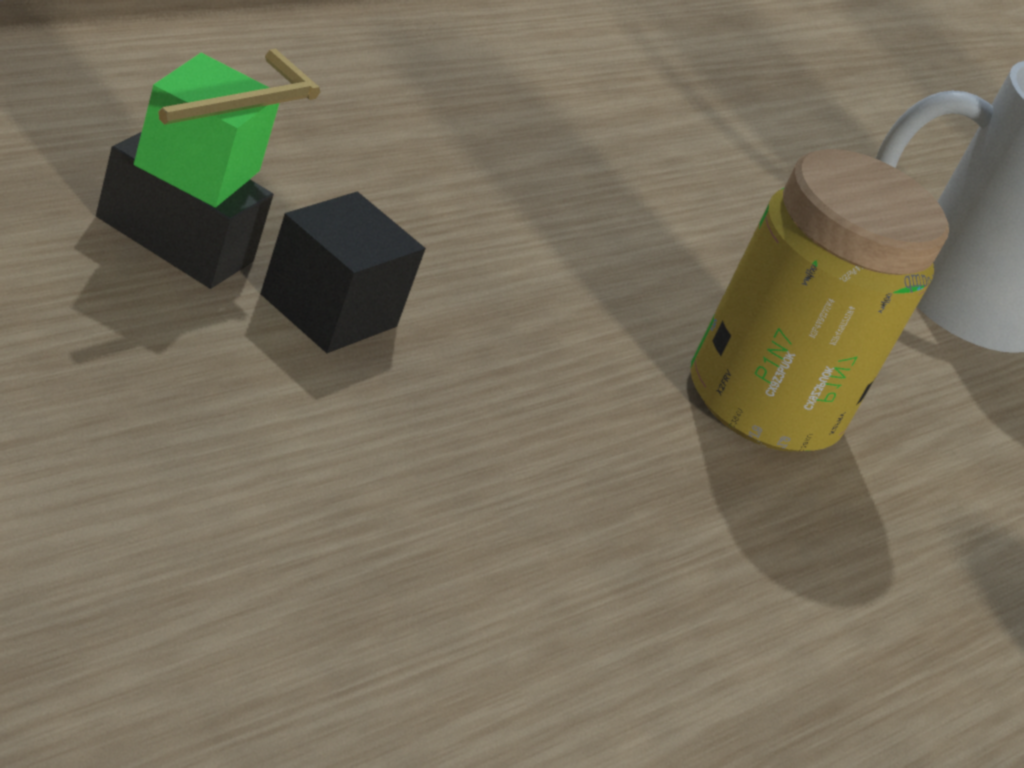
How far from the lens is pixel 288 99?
674 millimetres

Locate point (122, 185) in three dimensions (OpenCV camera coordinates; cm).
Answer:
(-14.4, -7.3, 68.6)

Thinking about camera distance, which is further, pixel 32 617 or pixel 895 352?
pixel 895 352

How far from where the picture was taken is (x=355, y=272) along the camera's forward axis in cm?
66.0

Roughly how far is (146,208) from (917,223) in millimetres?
284

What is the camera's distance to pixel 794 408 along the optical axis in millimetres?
707

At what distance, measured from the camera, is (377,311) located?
2.262ft

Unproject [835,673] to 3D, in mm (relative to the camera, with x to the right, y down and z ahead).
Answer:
(111, 99, 636)

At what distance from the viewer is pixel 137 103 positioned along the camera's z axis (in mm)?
770

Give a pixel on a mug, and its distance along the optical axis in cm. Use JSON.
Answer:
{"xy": [978, 217], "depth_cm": 81.7}

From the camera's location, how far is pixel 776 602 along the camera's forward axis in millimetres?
655

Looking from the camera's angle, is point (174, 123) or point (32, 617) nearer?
point (32, 617)

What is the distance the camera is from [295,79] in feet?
2.241

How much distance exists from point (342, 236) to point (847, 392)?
20.1 centimetres

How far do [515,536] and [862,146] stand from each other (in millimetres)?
412

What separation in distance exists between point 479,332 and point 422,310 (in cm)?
2.4

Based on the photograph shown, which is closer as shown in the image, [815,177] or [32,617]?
[32,617]

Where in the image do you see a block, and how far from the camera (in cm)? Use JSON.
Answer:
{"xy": [182, 218], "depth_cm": 67.9}

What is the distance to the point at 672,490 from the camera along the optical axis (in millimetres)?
685
